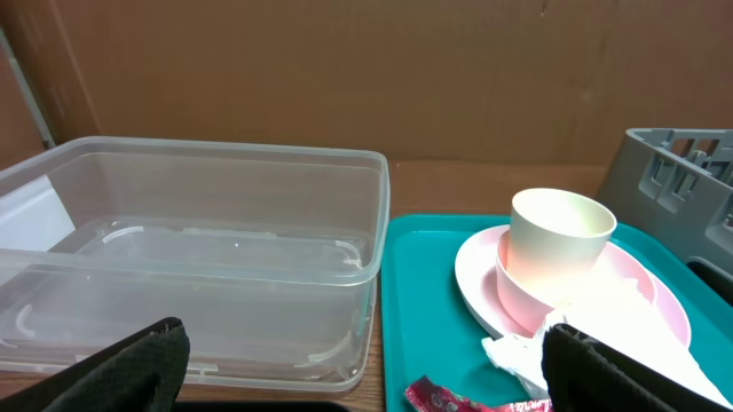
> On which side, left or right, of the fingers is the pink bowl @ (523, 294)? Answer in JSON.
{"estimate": "right"}
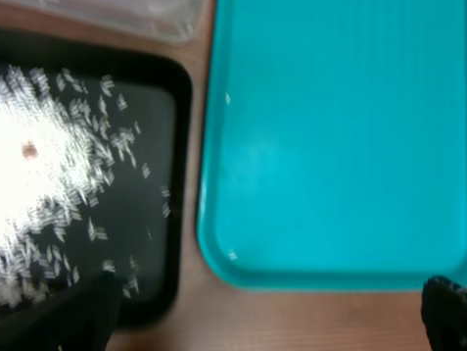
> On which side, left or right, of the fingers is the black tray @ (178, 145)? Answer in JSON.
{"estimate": "left"}
